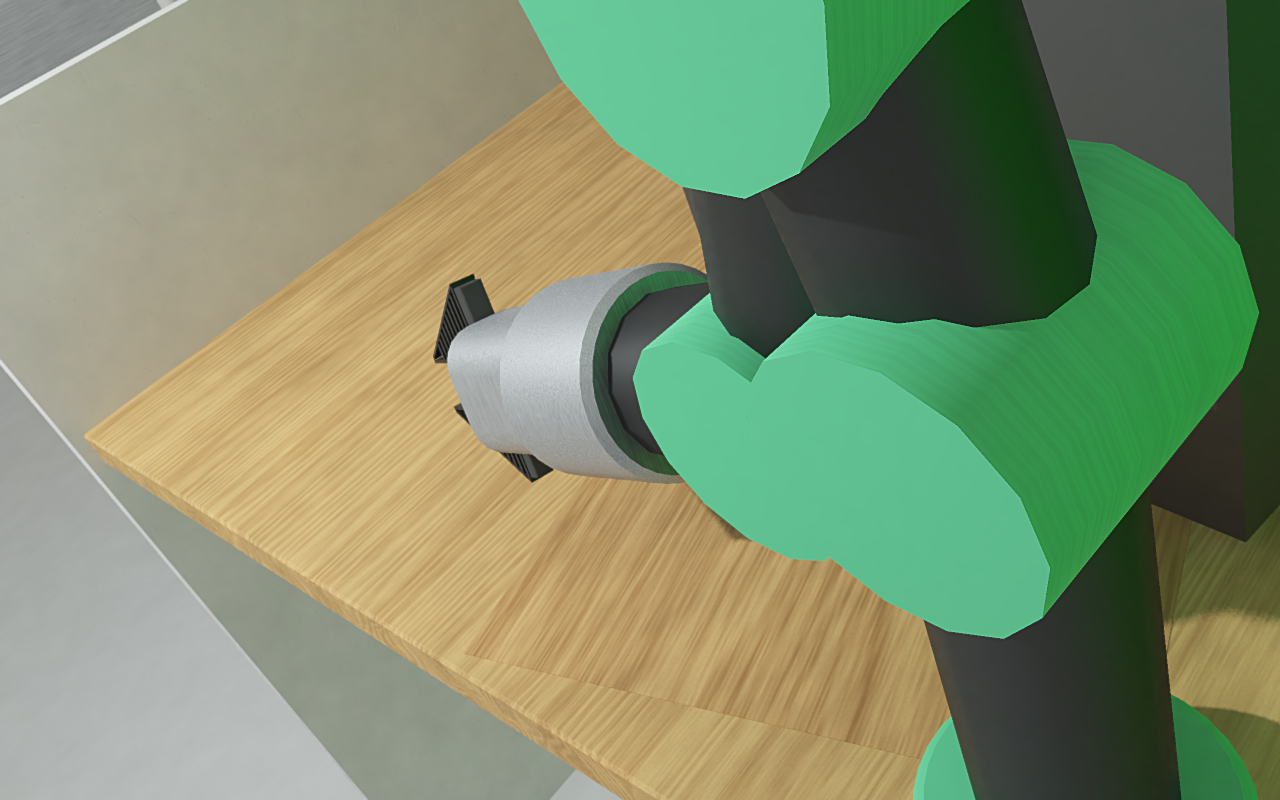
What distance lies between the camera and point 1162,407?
0.22 meters

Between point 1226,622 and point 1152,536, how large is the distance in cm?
18.0

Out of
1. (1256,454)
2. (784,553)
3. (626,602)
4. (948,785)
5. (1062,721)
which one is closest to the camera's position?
(1062,721)

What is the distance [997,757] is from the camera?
0.29 m

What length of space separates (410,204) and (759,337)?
75.7cm

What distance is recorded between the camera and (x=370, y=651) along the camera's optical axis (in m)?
1.07

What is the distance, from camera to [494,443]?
45.6 cm

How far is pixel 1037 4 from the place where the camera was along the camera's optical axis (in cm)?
35.5

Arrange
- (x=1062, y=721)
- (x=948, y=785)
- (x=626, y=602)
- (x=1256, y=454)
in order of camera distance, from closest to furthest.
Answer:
(x=1062, y=721) → (x=948, y=785) → (x=1256, y=454) → (x=626, y=602)

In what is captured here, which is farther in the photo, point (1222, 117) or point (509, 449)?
point (509, 449)

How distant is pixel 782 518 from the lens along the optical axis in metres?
0.31

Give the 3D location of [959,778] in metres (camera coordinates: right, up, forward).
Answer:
(0.100, -0.119, 0.355)

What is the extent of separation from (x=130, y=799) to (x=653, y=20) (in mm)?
1616

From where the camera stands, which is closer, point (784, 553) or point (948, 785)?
point (784, 553)

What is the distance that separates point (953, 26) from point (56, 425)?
80.2cm

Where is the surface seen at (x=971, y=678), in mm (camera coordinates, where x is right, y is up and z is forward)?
(82, -69, 278)

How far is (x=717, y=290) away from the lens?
275 mm

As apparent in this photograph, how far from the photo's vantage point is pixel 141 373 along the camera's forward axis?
86.2cm

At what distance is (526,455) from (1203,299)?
305mm

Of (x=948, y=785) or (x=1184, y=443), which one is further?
(x=1184, y=443)

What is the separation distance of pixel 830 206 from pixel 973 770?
0.19 m

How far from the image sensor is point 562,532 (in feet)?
1.86

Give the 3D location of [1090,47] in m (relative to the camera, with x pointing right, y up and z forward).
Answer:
(0.139, 0.109, 0.349)
